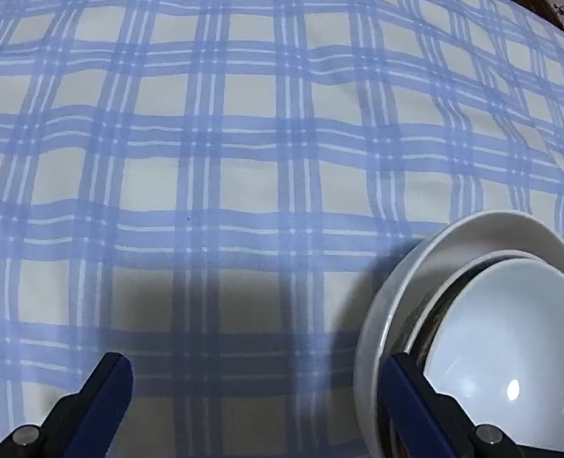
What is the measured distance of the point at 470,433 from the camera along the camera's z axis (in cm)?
7.0

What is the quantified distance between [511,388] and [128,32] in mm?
291

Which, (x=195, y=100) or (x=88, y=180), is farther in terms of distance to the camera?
(x=195, y=100)

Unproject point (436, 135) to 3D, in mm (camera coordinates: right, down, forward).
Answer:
(90, -55, 202)

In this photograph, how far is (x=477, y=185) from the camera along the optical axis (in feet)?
0.655

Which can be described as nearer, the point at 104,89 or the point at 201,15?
the point at 104,89

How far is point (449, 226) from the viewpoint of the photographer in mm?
132

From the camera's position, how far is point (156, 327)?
0.154 metres

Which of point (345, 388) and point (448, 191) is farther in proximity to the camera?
point (448, 191)

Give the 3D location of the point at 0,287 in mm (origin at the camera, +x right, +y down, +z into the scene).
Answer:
(-129, 25, 136)

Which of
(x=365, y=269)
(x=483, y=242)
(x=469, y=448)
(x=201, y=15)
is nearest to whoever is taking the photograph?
(x=469, y=448)

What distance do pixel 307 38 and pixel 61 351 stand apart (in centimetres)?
22.3

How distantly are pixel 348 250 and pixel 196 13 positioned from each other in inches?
7.14

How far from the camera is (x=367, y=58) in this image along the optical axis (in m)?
0.214

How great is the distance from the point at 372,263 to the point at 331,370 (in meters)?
0.055

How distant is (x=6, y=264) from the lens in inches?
5.49

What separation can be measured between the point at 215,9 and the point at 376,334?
0.221 m

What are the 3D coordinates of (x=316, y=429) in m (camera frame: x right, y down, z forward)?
(0.017, 0.091, 0.154)

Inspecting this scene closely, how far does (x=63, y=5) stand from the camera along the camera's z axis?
0.193 m

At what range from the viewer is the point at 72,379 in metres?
0.135

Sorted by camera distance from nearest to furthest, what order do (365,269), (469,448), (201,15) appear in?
(469,448) < (365,269) < (201,15)

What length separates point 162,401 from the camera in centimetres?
14.4

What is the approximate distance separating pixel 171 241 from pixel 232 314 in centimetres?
4.4
